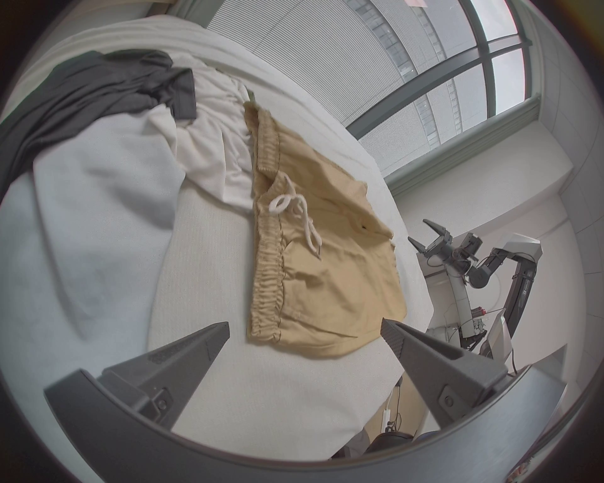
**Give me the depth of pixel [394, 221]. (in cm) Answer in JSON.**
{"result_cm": 78.6}

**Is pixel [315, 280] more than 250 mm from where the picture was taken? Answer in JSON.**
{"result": false}

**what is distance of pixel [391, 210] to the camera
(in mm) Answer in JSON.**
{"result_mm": 836}

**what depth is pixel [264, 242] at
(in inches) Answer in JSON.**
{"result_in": 6.2}

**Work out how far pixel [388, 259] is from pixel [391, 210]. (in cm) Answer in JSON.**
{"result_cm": 54.9}

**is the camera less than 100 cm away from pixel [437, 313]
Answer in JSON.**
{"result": false}

